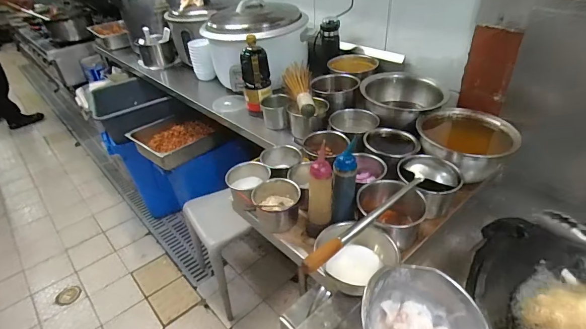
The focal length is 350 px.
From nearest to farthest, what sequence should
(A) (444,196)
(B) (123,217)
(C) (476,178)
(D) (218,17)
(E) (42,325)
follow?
(A) (444,196), (C) (476,178), (D) (218,17), (E) (42,325), (B) (123,217)

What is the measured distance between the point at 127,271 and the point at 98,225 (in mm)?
516

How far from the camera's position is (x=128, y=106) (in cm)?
200.7

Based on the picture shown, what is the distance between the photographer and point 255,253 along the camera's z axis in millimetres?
1988

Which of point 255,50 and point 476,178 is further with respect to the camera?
point 255,50

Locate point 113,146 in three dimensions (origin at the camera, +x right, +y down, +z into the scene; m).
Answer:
(-0.982, -0.100, 1.889)

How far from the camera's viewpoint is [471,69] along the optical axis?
118.5cm

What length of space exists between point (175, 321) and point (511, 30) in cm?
177.1

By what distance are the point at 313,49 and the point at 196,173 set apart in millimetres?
834

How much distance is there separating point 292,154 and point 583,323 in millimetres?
756

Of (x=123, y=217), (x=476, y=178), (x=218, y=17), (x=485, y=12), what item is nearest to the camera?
(x=476, y=178)

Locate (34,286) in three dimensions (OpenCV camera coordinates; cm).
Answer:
(-137.3, 65.0, 184.3)

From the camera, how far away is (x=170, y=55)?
1951 millimetres

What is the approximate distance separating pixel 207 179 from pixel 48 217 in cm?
133.0

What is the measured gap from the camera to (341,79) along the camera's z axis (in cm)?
128.1

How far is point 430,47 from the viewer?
129.7 centimetres

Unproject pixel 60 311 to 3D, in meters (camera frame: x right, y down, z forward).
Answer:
(-1.160, 0.735, 1.730)

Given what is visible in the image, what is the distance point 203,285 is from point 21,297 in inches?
37.51

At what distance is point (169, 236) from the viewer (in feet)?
6.878

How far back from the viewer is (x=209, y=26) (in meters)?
1.392

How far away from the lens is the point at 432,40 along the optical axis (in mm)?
1278

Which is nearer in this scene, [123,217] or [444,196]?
[444,196]

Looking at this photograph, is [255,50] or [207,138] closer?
[255,50]
